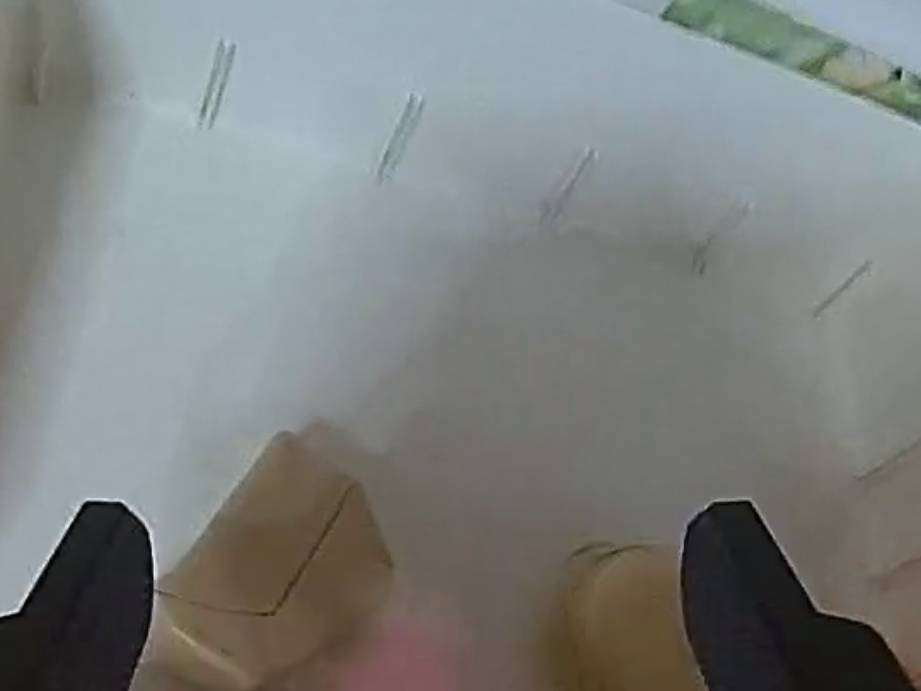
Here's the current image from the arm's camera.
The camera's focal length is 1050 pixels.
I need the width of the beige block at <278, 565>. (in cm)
4.0 centimetres.
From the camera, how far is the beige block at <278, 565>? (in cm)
22.4 centimetres.
